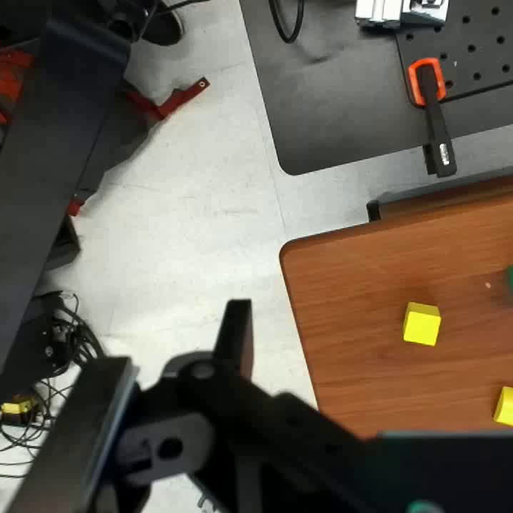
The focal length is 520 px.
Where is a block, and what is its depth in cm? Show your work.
Location: (424, 318)
Opposite edges: (418, 342), (425, 305)
Span in pixels = sqrt((425 - 418)**2 + (342 - 305)**2) = 38 px
True span ~ 3.6 cm
Depth = focal length * true span / span in pixels = 520 * 3.6 / 38 = 49.3 cm
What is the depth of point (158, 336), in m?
1.548
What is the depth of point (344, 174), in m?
1.322
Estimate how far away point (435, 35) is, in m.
0.486
